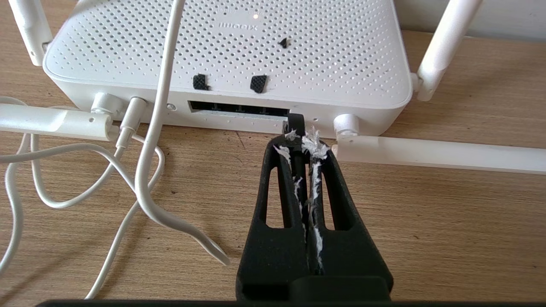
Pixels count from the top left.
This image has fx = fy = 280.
| point (498,29) depth value | 0.23 m. |
| depth at point (204,89) | 0.14 m. |
| range offset point (510,16) behind point (538,140) | 0.05 m. |
| depth of point (353,22) | 0.16 m. |
| point (324,131) distance from lens | 0.16 m. |
